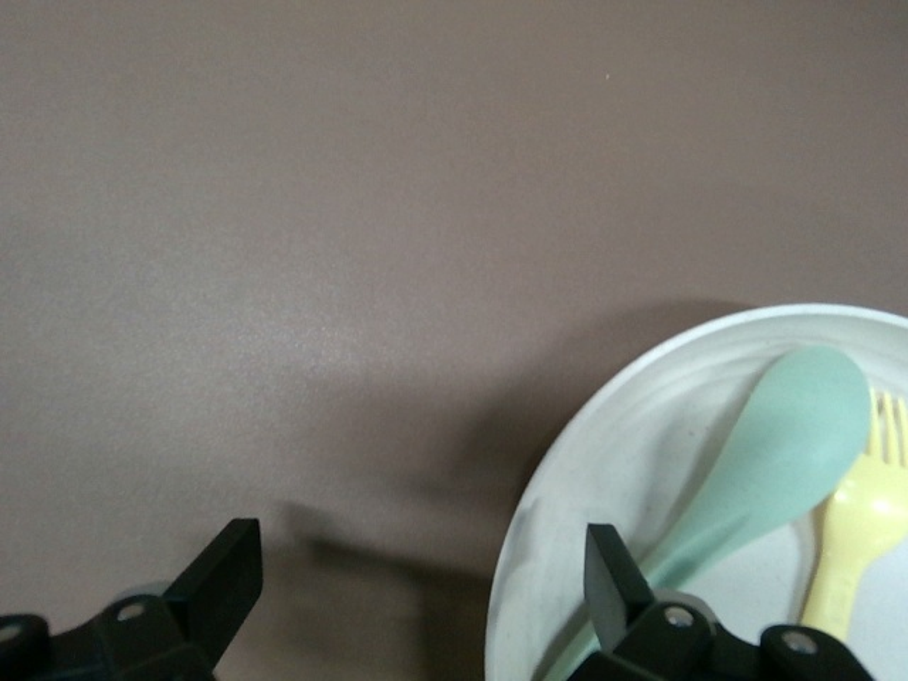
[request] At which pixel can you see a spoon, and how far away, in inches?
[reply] (766, 453), 6.4 inches
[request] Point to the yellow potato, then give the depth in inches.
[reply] can't see any yellow potato
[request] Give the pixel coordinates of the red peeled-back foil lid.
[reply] can't see any red peeled-back foil lid
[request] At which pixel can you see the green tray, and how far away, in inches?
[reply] not in the image
